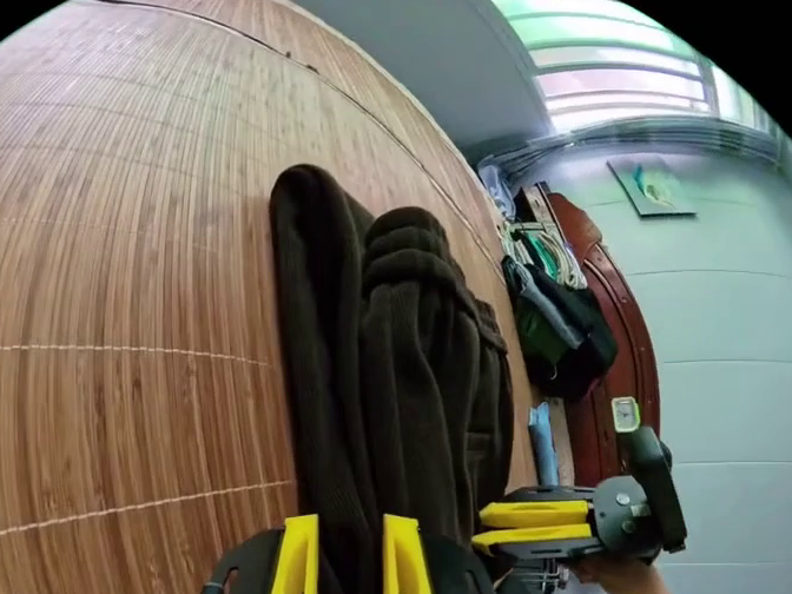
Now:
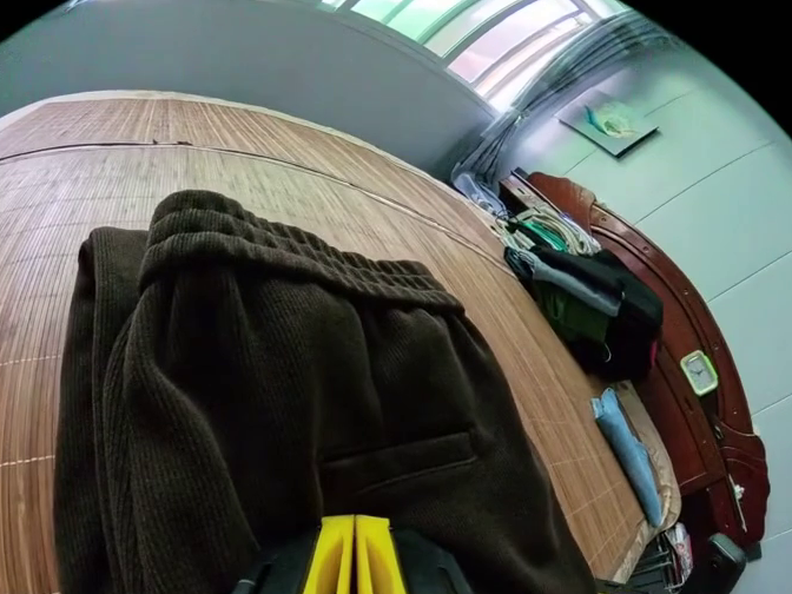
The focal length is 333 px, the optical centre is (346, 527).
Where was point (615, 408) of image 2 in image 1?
[546, 421]
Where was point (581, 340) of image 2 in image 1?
[538, 356]
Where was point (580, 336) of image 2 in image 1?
[538, 353]
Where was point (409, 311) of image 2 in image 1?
[489, 351]
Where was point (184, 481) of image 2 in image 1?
[426, 440]
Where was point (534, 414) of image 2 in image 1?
hidden
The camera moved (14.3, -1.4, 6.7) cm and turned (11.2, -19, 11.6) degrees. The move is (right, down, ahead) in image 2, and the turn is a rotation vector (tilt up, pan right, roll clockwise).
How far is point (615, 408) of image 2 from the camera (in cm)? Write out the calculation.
Match in image 1: (546, 421)
Lens distortion: too large to triangulate
Depth by eye ≈ 64.3 cm
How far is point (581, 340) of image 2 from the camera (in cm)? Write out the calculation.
Match in image 1: (538, 356)
Lens distortion: too large to triangulate
Depth by eye ≈ 74.8 cm
